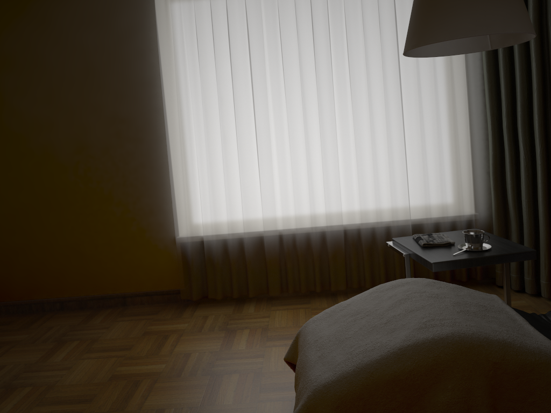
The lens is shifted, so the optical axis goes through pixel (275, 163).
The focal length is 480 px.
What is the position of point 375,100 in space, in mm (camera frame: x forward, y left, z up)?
(3188, -670, 422)

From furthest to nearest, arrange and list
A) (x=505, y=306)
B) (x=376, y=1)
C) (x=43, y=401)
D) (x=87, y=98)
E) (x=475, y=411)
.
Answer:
(x=87, y=98)
(x=376, y=1)
(x=43, y=401)
(x=505, y=306)
(x=475, y=411)

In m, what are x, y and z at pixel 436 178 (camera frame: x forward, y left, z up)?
(3.21, -1.09, -0.10)

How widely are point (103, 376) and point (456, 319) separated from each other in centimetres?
181

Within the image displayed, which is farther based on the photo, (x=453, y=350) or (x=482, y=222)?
(x=482, y=222)

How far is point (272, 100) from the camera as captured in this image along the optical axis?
322cm

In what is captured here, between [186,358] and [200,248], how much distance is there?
36.1 inches

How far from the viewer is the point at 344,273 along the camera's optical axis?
325cm

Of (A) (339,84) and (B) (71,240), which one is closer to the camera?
(A) (339,84)

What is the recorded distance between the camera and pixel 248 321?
2.96 metres

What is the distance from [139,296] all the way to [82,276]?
1.44 feet

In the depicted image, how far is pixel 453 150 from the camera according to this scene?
3176 mm

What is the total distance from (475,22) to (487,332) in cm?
98

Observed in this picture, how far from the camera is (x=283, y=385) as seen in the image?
2.18 meters

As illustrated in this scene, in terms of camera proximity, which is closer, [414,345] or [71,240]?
[414,345]

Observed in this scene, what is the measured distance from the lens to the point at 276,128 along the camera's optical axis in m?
3.22

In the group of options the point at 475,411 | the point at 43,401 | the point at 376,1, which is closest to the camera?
the point at 475,411

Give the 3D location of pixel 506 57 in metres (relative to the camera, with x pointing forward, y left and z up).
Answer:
(2.93, -1.42, 0.66)

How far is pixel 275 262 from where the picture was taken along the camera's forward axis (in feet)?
10.7

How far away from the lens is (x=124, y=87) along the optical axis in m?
3.33

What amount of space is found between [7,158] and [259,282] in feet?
6.57

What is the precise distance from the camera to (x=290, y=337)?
8.77 feet

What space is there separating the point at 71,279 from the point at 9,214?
0.65 meters
